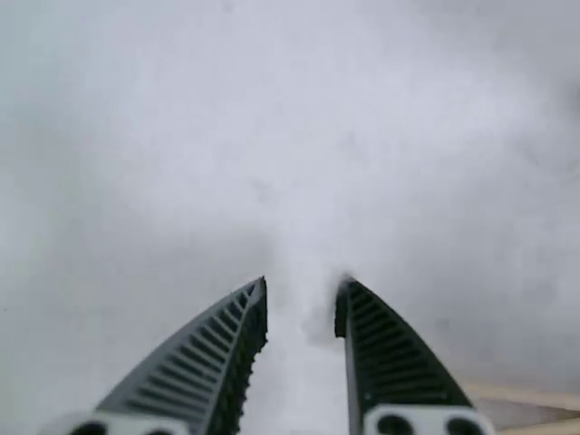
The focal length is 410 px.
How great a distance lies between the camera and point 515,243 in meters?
0.163

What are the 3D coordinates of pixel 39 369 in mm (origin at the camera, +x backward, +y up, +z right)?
(-165, -60, -101)

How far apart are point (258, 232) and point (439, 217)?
7.4cm

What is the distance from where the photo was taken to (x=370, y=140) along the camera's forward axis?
0.572 feet

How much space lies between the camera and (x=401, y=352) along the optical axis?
96 millimetres

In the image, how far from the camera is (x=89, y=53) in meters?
0.190

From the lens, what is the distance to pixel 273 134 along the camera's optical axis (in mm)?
177

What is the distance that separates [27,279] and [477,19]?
0.734 ft

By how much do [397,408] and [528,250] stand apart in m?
0.115

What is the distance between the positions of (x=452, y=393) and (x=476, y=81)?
0.141 m

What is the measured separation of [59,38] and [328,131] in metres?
0.134

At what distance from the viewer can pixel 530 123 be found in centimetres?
17.1

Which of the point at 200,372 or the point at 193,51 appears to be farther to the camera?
the point at 193,51

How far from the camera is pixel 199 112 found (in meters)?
0.181

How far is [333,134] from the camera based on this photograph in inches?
6.92

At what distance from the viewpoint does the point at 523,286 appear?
159 mm

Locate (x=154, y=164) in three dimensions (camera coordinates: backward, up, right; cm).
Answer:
(-17.8, 2.4, -5.9)

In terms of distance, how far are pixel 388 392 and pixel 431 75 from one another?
0.142 meters

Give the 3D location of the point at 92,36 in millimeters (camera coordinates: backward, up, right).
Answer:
(-191, 85, -92)

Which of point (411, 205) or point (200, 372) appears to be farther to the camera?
point (411, 205)
